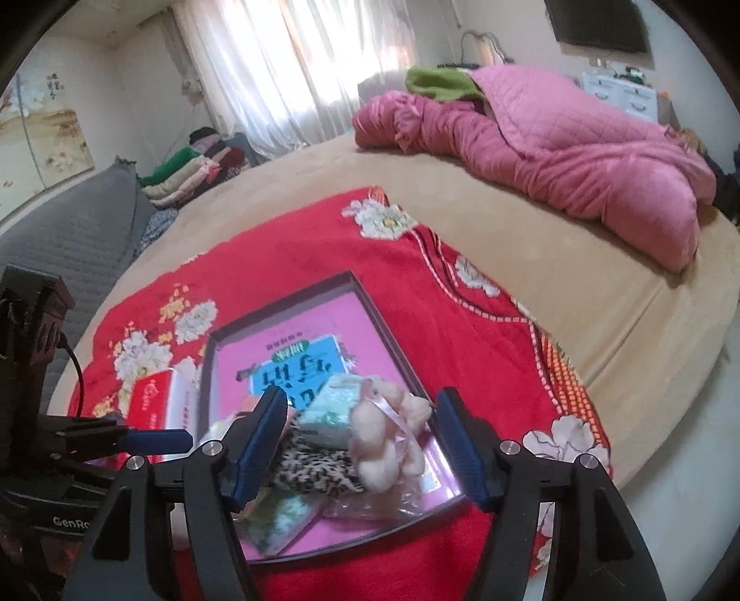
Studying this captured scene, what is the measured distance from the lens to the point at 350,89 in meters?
2.110

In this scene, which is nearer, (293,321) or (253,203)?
(293,321)

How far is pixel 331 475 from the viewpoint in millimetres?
166

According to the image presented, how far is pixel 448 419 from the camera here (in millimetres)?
100

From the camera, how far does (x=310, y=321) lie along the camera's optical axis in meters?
0.367

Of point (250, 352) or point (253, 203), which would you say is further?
point (253, 203)

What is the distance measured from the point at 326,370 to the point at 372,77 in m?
2.989

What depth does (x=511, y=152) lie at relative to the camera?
0.463m

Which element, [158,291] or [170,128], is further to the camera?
[170,128]

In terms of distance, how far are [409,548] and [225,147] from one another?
2.780m

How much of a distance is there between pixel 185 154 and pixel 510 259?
2040 millimetres

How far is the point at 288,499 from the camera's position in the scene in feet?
0.607

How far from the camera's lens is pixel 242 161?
2074mm

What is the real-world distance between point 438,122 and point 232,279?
2.265 ft

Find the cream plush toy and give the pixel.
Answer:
(383, 434)

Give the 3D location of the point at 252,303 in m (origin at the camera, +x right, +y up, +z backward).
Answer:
(-0.184, 0.021, -0.446)

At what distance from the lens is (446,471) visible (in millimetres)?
190

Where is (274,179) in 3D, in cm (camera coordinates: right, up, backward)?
(-38.9, 59.4, -109.8)
